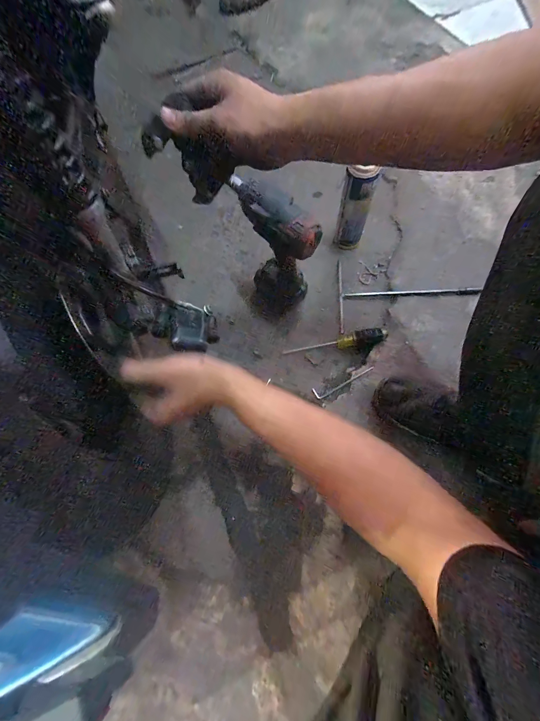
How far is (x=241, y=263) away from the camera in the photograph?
72.9 cm

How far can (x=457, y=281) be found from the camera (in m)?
0.615

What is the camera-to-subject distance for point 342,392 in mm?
573

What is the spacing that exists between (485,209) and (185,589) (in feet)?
3.231

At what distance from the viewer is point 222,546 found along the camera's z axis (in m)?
0.503

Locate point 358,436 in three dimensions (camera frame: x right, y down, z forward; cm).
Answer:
(9.0, 7.7, 28.6)

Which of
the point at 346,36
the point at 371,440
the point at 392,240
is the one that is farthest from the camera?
the point at 346,36

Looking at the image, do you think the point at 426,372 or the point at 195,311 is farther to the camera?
the point at 426,372

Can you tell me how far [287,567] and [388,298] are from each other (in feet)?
1.848

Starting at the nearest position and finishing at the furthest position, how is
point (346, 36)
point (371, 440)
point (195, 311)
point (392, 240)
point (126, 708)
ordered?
point (371, 440), point (195, 311), point (126, 708), point (392, 240), point (346, 36)

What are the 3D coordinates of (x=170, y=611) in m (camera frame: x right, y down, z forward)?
(-0.161, 0.406, 0.459)

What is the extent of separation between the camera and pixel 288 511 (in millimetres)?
513

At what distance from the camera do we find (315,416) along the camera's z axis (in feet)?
0.952

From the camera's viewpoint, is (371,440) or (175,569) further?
(175,569)

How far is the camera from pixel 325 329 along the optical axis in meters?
0.626

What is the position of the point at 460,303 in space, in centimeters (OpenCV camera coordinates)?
(40.0, -12.0, 59.5)

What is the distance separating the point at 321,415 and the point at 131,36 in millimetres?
1565

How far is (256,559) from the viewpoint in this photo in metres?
0.492

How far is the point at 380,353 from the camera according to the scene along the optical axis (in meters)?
0.598

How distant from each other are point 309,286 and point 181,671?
2.358 ft

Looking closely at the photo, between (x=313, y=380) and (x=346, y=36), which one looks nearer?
(x=313, y=380)

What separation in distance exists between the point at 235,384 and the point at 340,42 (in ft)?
4.040

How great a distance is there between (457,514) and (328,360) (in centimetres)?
39.7
